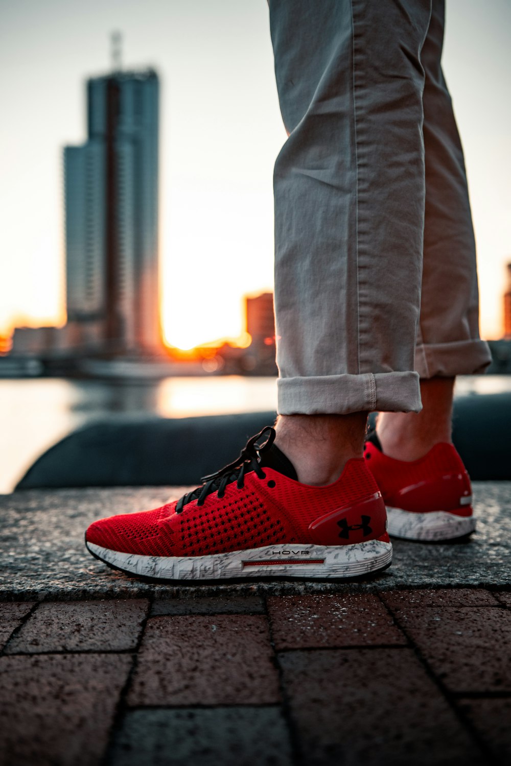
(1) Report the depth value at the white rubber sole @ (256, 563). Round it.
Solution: about 71 cm
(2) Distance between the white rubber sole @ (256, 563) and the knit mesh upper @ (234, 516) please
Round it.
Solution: about 5 cm
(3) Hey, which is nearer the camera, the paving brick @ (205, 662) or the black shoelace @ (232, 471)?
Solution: the paving brick
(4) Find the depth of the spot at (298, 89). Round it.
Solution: about 73 cm
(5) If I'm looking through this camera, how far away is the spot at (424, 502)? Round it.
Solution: about 84 cm
